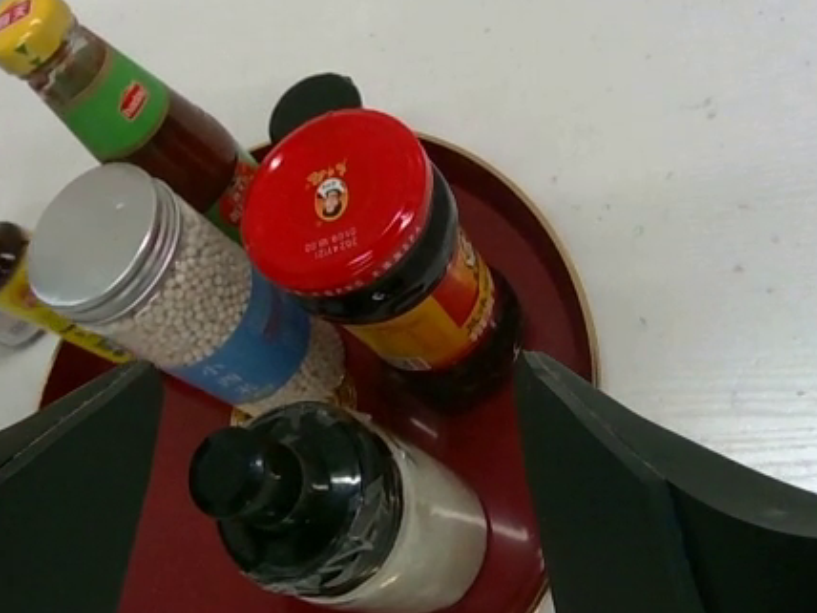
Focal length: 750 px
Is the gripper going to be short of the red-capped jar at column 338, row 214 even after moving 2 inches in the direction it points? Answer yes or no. yes
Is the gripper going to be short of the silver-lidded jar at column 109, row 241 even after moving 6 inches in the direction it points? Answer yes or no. no
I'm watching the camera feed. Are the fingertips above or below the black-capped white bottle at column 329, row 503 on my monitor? above
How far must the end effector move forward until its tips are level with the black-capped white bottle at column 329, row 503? 0.8 centimetres
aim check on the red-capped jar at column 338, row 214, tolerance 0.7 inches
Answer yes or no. no
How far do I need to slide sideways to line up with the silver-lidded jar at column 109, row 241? left by 7.8 centimetres
